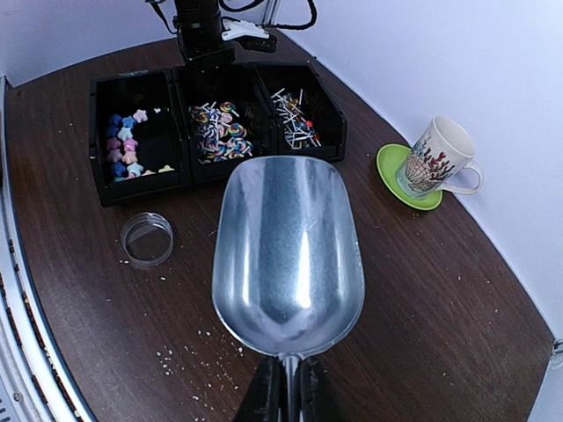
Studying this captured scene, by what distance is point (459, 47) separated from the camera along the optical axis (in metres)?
0.44

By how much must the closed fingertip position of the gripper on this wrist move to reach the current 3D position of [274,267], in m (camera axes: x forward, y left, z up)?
(0.035, 0.006, 0.029)

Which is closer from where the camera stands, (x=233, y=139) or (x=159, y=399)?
(x=159, y=399)

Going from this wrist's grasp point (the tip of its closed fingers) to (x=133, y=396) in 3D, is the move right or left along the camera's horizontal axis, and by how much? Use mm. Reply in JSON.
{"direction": "left", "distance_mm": 164}

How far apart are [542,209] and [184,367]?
2.125 ft

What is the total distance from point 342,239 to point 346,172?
38.6 cm

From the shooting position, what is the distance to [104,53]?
53.1 centimetres

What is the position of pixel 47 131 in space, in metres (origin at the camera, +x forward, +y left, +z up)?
(0.374, 0.395, 0.129)

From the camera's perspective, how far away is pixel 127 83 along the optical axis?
0.36 meters

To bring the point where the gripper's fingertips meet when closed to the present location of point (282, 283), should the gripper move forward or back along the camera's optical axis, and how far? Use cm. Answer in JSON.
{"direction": "forward", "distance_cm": 3.1}

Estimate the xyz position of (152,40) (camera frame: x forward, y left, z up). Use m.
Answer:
(0.592, 0.322, 0.405)

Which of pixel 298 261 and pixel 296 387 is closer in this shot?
pixel 296 387

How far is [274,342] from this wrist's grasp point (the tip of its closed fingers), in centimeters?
1.2

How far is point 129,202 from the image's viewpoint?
360mm

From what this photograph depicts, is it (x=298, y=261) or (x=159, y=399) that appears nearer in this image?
(x=298, y=261)

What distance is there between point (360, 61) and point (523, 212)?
49.3cm

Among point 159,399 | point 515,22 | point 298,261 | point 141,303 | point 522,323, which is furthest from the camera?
point 522,323

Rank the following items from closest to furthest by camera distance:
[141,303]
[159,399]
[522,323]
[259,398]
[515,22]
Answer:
[259,398]
[159,399]
[141,303]
[515,22]
[522,323]

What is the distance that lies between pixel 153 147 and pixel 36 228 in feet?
0.67

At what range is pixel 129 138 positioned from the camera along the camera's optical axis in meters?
0.38

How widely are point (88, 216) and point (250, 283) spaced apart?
32.3cm

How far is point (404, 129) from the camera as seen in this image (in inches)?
24.57

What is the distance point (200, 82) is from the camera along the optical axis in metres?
0.40

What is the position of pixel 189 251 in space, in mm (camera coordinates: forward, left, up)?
(351, 118, -53)

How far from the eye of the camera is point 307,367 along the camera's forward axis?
81mm

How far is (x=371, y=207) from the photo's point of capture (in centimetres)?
47.5

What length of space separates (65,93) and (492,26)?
788 mm
